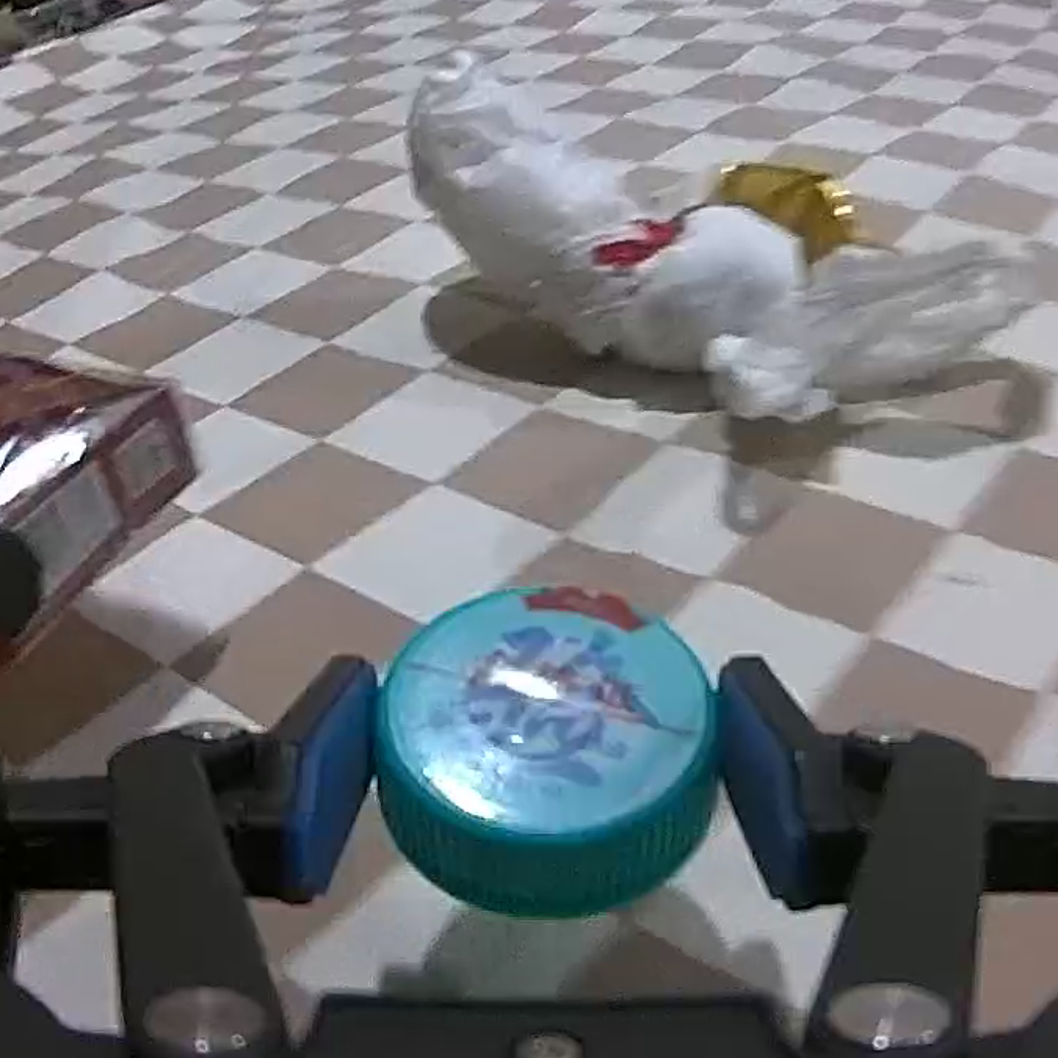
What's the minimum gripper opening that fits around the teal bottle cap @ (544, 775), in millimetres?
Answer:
37 millimetres
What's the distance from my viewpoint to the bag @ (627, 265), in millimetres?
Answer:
304 millimetres
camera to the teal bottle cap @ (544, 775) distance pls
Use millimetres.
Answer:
118 millimetres
